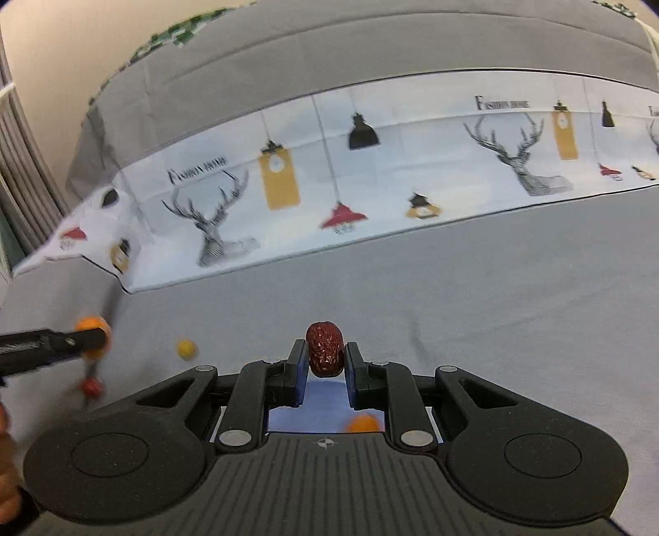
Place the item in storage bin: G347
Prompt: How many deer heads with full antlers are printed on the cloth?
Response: Two

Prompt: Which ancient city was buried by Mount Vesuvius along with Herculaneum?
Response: Pompeii

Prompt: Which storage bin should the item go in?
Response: G347

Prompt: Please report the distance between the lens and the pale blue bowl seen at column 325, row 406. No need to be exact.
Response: Roughly 0.28 m.

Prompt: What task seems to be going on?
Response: Picking up small food items

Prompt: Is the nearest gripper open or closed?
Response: Closed on an object

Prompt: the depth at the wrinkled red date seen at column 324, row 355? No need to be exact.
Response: Roughly 0.13 m from the viewpoint.

